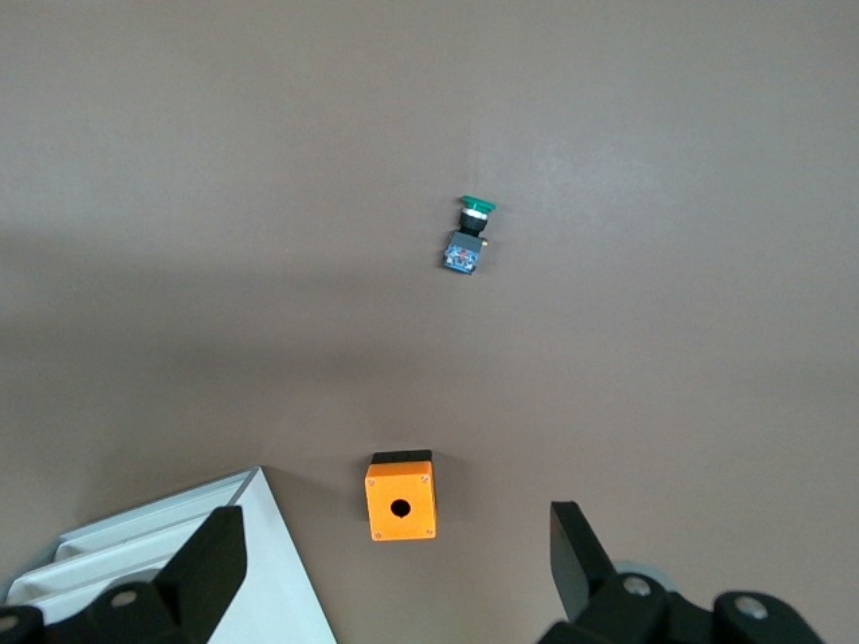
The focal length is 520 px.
<question>Relative to where the hand is now, is the green cap left or right? Tell me briefly.</question>
<answer>Right, no doubt.</answer>
<question>fingers to the orange box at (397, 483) how far
Round it. Tell me briefly.</question>
<answer>The fingertips are 42 cm from the orange box.</answer>
